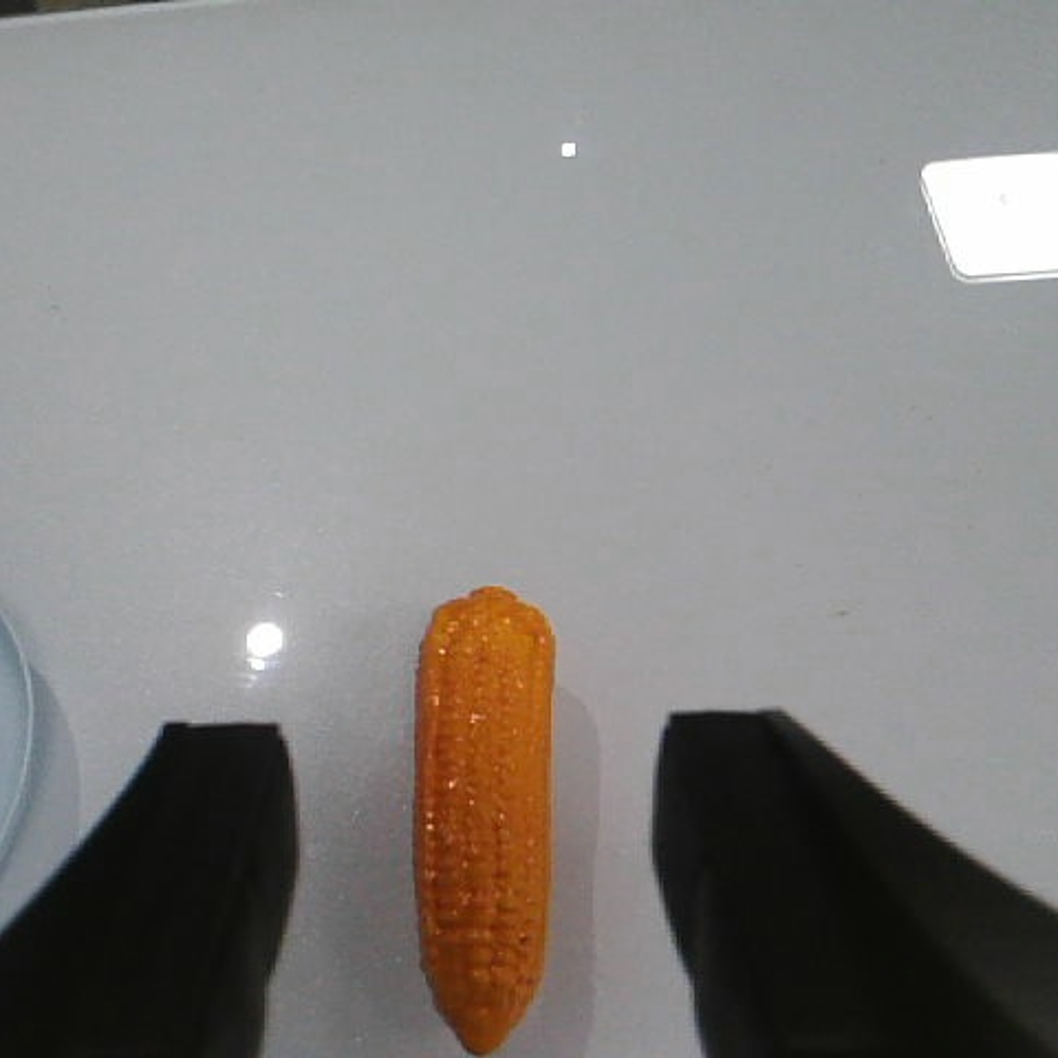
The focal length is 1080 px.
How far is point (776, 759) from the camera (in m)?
0.103
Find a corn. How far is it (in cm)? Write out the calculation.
Pixel: (483, 814)
Edge pixels: (414, 818), (549, 821)
Size in the image = √((549 - 414)² + (821 - 818)²) = 135 px
True size ≈ 4.0 cm
Depth = focal length × true size / size in the image = 1080 × 4.0 / 135 = 32.0 cm
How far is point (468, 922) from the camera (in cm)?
30.7
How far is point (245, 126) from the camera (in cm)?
58.9
